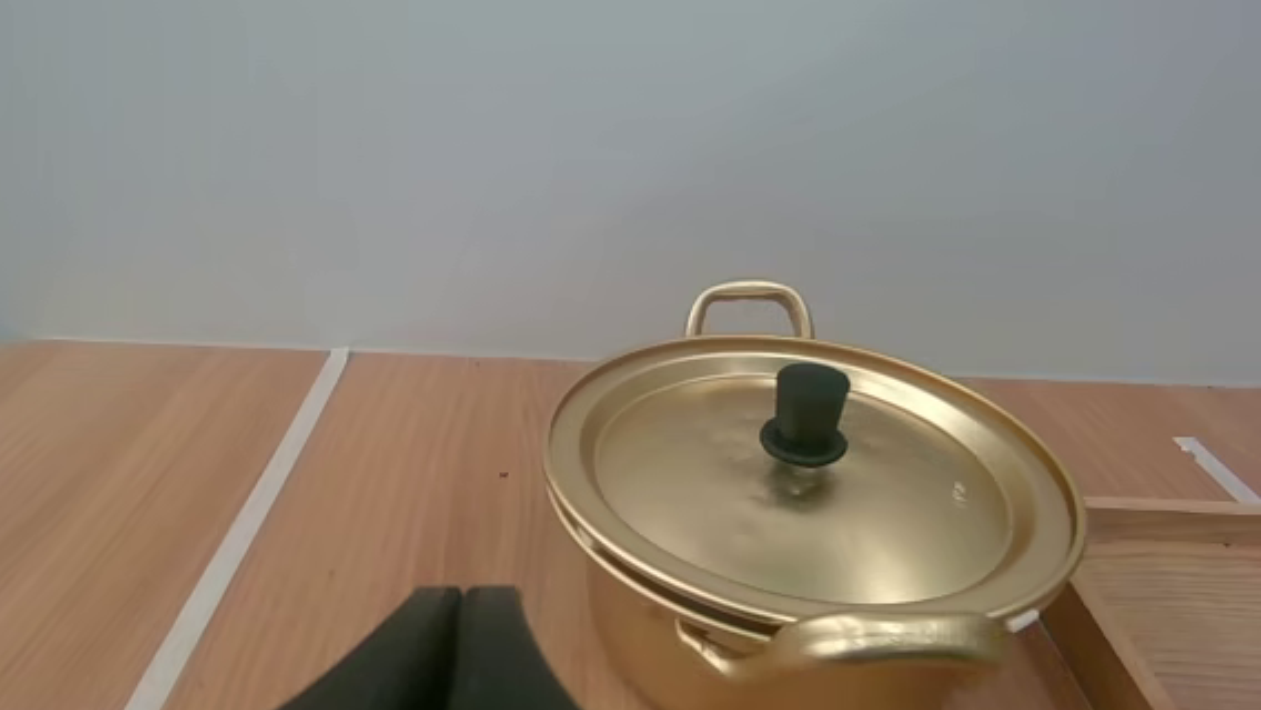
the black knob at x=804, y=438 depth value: 28 cm
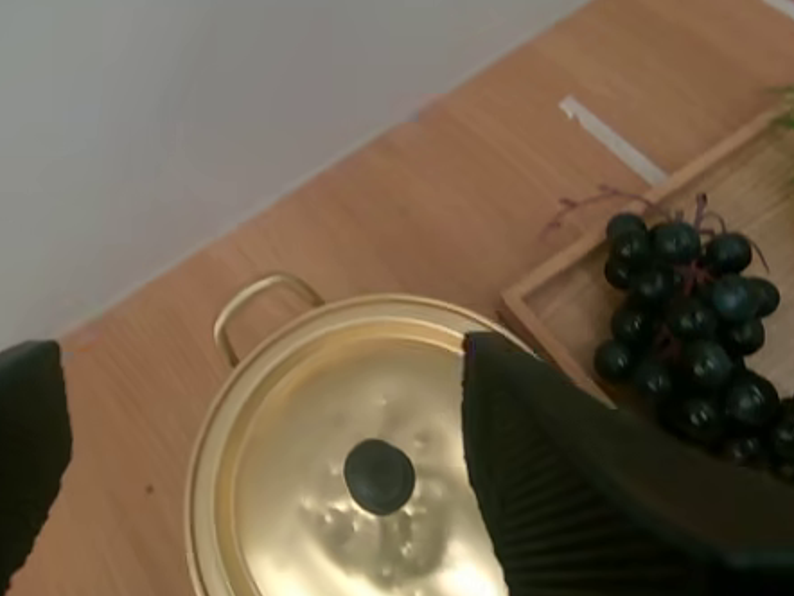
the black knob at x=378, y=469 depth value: 27 cm
